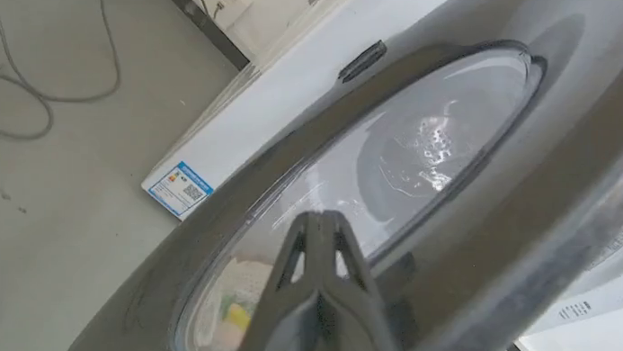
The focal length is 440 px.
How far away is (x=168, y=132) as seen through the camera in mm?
868

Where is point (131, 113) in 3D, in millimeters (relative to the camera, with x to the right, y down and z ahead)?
(-333, -113, 827)

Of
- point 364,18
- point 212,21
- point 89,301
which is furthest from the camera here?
point 212,21

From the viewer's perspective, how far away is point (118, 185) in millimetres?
742

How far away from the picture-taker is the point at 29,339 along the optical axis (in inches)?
21.83

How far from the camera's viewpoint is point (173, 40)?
1.00m

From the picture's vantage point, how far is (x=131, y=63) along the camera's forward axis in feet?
2.90

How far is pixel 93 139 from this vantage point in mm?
748

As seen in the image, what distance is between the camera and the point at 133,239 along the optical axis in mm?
719

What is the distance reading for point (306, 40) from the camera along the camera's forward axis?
0.53 m

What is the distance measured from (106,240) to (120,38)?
0.43m

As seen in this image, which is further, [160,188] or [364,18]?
[160,188]

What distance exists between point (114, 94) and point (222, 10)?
385 mm

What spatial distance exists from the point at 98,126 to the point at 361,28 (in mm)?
509

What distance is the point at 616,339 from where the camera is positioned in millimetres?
1264

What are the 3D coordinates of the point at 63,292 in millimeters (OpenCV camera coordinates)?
(-346, 162, 609)

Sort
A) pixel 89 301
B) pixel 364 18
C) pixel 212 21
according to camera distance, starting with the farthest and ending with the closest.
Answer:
pixel 212 21 > pixel 89 301 > pixel 364 18

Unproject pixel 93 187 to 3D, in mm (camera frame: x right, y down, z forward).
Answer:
(-348, 20, 711)

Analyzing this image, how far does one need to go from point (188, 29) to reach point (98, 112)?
368mm

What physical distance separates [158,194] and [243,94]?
0.28 meters

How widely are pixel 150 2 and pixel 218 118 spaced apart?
0.53 meters
